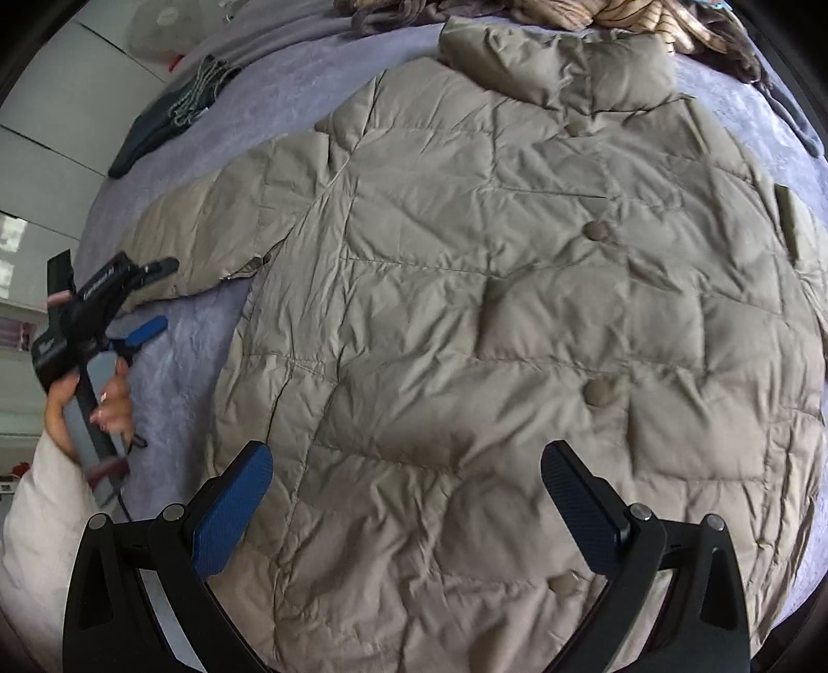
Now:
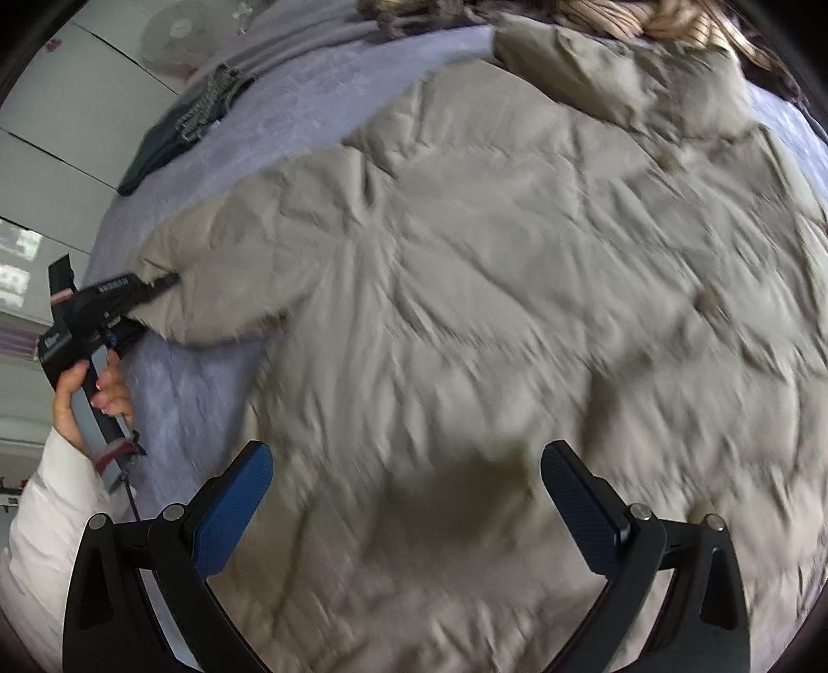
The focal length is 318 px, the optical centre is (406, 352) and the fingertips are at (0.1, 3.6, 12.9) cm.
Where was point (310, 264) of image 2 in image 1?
[288, 218]
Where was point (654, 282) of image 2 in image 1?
[547, 218]
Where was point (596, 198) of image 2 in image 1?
[505, 160]
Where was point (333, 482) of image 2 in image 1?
[298, 374]
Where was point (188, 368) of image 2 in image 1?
[184, 315]
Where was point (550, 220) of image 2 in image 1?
[465, 178]
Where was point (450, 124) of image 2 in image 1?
[396, 112]
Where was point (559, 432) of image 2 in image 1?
[460, 318]
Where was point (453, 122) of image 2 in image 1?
[398, 110]
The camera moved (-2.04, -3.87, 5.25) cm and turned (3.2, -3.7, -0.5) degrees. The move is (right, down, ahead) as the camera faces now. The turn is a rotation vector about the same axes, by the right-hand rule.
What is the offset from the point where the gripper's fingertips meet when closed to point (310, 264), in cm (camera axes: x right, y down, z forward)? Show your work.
Match in image 1: (288, 218)
Lens distortion: too large to triangulate
Depth by eye ≈ 16.9 cm
Right of the camera ≈ -5.4 cm
Down from the camera ≈ -5.0 cm
Offset = (right, down, depth) - fingertips = (-5.4, -5.0, 16.9) - (0.1, 3.6, 12.9) = (-5.5, -8.6, 4.0) cm
Is that point where the fingertips would close? no
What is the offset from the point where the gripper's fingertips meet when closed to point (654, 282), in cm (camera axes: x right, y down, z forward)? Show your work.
Match in image 1: (547, 218)
Lens distortion: too large to triangulate
Depth by eye ≈ 11.5 cm
Right of the camera ≈ 11.9 cm
Down from the camera ≈ -3.3 cm
Offset = (right, down, depth) - fingertips = (11.9, -3.3, 11.5) - (0.1, 3.6, 12.9) = (11.8, -6.9, -1.4) cm
Is that point where the fingertips would close? no
